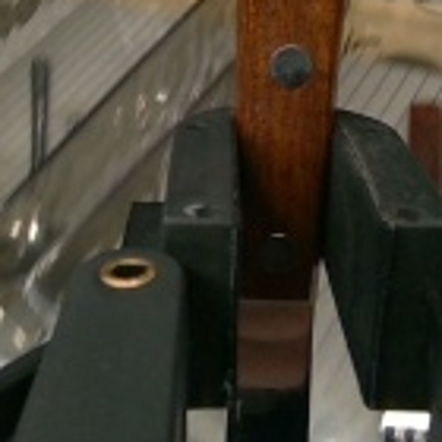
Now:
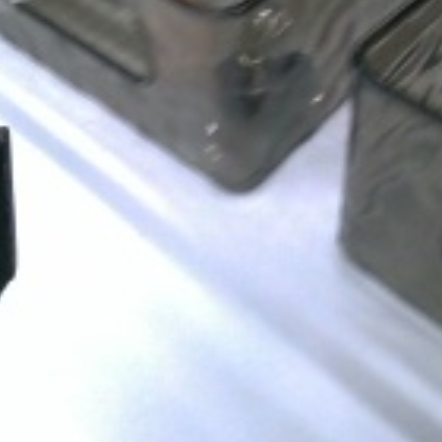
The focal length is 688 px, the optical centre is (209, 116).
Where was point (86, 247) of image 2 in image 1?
out of view
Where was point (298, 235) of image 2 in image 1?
hidden
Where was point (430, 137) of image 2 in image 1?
hidden
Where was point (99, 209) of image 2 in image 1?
out of view
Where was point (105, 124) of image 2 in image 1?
out of view
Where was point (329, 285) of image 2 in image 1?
hidden
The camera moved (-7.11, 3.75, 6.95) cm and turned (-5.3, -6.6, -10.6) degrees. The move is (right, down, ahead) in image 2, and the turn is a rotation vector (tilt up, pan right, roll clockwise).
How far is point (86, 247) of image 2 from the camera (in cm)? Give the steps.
Match in image 1: out of view, so can't triangulate
Estimated depth ≈ 21.7 cm
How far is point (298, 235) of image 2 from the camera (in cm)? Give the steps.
Match in image 1: hidden, so can't triangulate
Estimated depth ≈ 21.3 cm
